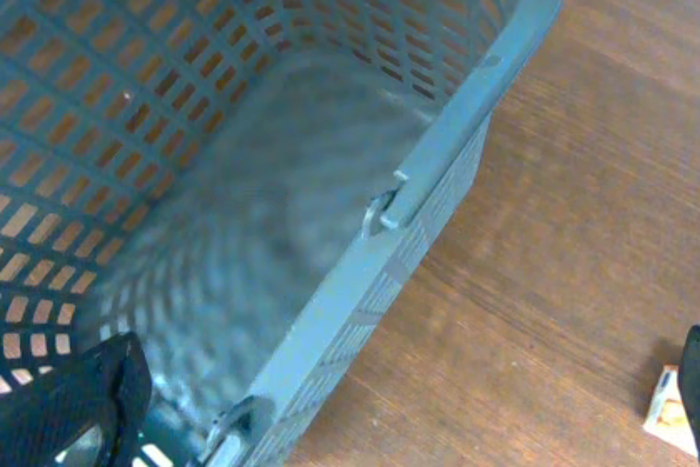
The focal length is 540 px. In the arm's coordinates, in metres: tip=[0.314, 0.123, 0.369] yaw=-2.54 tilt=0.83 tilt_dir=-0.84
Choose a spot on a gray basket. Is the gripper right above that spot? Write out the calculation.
Gray basket: pixel (200, 74)
Going straight down, the gripper lands at: (478, 373)
Gap right in the image: about -0.228 m
Gap up in the image: about 0.238 m
Image right, in the arm's axes = (cos(yaw), sin(yaw)) = (cos(-2.54), sin(-2.54)) = (-0.824, -0.566)
Image up, in the arm's axes = (-sin(yaw), cos(yaw)) = (0.566, -0.824)
Move = gap right * image right + gap up * image up = -0.228 * (-0.824, -0.566) + 0.238 * (0.566, -0.824) = (0.323, -0.067) m
New position = tip + move = (0.314, 0.123) + (0.323, -0.067) = (0.637, 0.056) m
Length of the move = sqrt(0.323^2 + (-0.067)^2) = 0.330 m
Lined up (within 0.02 m)? 0.330 >= 0.02, so no
